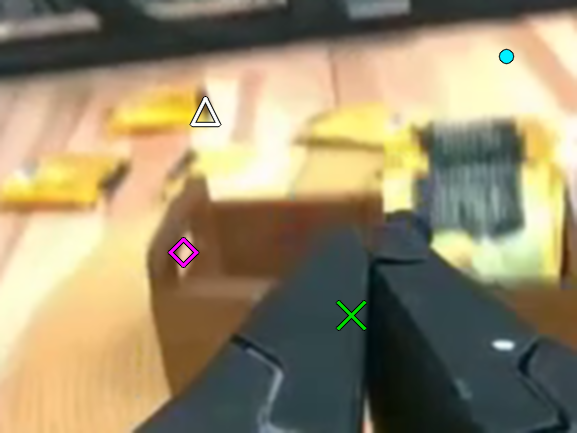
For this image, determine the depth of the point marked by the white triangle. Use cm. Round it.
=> Roughly 64 cm
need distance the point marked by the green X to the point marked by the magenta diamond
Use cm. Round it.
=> Roughly 31 cm
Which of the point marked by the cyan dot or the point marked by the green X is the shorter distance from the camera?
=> The point marked by the green X
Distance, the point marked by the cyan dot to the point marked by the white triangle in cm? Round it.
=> Roughly 23 cm
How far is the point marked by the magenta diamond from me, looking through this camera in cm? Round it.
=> Roughly 39 cm
